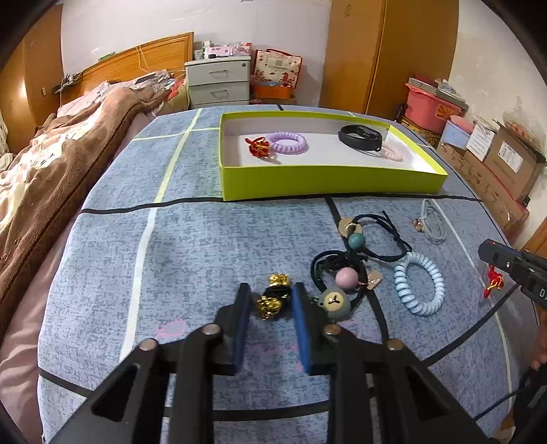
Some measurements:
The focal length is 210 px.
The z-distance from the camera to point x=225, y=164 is 209 mm.
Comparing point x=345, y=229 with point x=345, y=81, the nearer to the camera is point x=345, y=229.
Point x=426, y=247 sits 155 mm from the camera.
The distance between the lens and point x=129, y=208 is 163 mm.
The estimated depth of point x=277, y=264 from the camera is 139 mm.
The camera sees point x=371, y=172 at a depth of 171 mm.
